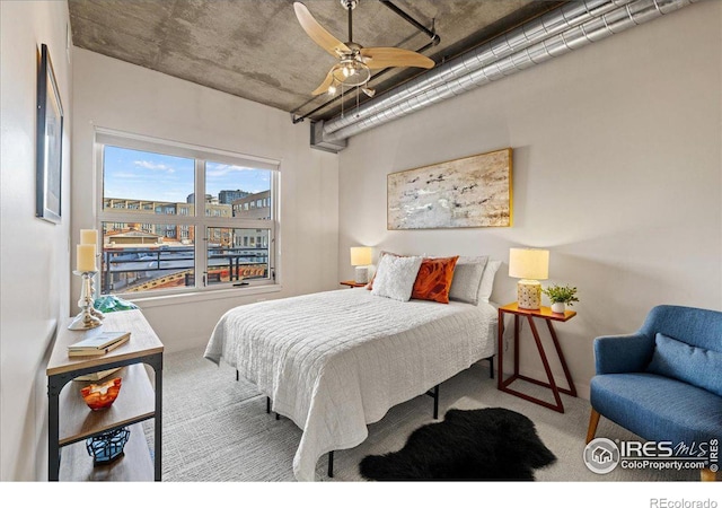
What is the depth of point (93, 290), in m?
1.828
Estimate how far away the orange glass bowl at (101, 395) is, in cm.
144.2
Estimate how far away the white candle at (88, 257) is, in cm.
170.5
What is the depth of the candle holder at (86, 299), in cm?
173.3
